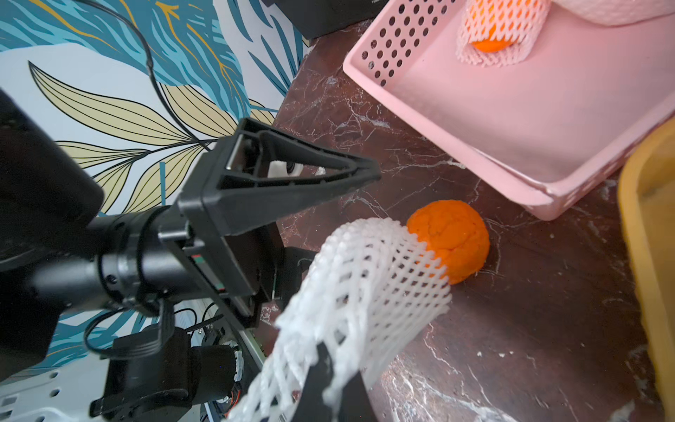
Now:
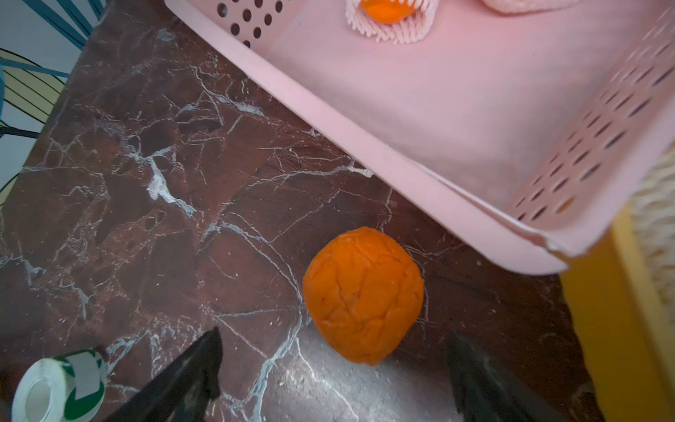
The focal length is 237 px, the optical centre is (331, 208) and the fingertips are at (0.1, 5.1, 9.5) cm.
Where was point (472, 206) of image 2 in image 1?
[508, 173]
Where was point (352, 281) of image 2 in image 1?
[438, 225]
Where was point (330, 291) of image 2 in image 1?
[423, 227]
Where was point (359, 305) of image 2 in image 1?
[438, 239]
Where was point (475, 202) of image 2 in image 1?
[511, 171]
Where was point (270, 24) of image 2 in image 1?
[401, 65]
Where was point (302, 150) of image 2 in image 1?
[414, 150]
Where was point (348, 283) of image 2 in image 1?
[435, 226]
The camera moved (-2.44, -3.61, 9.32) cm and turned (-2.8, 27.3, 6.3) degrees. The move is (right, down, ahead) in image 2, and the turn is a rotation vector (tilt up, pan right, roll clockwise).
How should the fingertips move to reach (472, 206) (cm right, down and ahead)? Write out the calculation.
Same point in image 1: (508, 173)
Lens distortion: small
Corrected for the turn = (508, 173) rotated by (2.8, -27.3, -6.3) degrees = (367, 158)
Parallax in x = 367 - 472 = -105 px
Pixels from centre = 367 - 331 = 36 px
Depth = (focal length * move right - pixels from centre * move ahead) / parallax = (237 * (-2.44) - 36 * 9.32) / (-105) = (-578.28 - 335.52) / (-105) = -913.8 / (-105) = 8.7 cm
Right of the camera = (x - centre x) * depth / focal length = (472 - 331) * 8.7 / 237 = 5.2 cm
Down from the camera = (y - centre y) * depth / focal length = (206 - 208) * 8.7 / 237 = -0.1 cm
From the fingertips = (right, down, depth) - fingertips = (5.2, -0.1, 8.7) - (0.1, 5.1, 9.5) = (5.1, -5.2, -0.8) cm
Between the fingers? no
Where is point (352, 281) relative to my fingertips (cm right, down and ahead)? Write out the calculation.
Same point in image 1: (438, 225)
Lens distortion: small
Corrected for the turn = (438, 225) rotated by (2.8, -27.3, -6.3) degrees = (319, 207)
Parallax in y = 207 - 281 = -74 px
Pixels from centre = 207 - 208 = -1 px
Depth = (focal length * move down - pixels from centre * move ahead) / parallax = (237 * (-3.61) - (-1) * 9.32) / (-74) = (-855.57 - (-9.32)) / (-74) = -846.25 / (-74) = 11.4 cm
Right of the camera ~ 1.0 cm
Down from the camera ~ 3.3 cm
From the fingertips = (right, down, depth) - fingertips = (1.0, 3.3, 11.4) - (0.1, 5.1, 9.5) = (0.9, -1.8, 1.9) cm
Between the fingers? no
